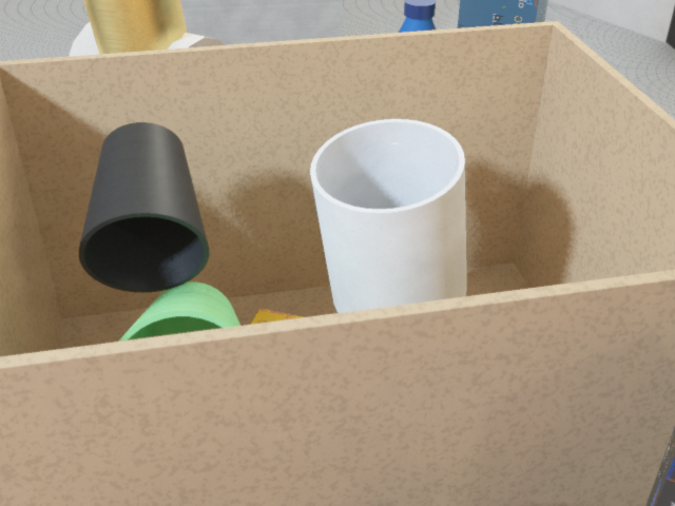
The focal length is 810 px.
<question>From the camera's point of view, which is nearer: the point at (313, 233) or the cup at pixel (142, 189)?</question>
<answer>cup at pixel (142, 189)</answer>
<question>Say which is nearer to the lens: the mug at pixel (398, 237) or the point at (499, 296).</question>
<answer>point at (499, 296)</answer>
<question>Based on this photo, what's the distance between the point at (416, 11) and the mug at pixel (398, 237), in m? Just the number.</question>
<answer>0.37</answer>
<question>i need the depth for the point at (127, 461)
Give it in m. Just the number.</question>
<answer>0.34</answer>
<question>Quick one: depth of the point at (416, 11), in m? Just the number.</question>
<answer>0.76</answer>
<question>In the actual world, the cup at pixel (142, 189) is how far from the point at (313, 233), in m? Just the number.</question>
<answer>0.22</answer>
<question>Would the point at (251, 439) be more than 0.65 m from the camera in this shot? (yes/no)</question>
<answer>no</answer>
